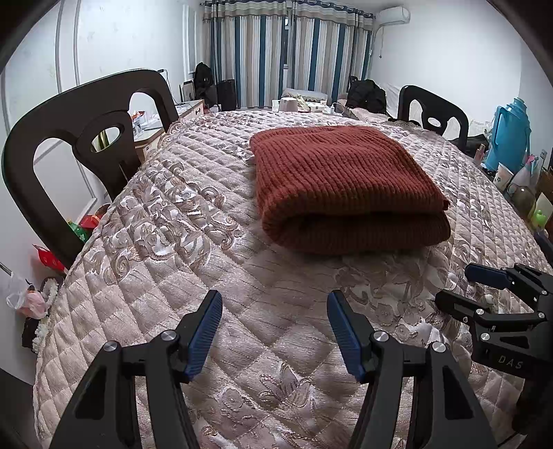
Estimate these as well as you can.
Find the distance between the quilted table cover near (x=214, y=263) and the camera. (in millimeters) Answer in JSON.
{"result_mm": 159}
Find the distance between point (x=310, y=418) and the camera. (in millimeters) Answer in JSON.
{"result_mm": 84}
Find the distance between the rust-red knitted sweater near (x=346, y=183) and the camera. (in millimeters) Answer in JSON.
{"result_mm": 129}
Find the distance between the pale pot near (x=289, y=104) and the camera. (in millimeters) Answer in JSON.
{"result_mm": 1138}
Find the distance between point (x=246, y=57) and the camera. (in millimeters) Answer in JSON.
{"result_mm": 2816}
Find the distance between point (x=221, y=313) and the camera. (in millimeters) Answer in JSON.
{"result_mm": 125}
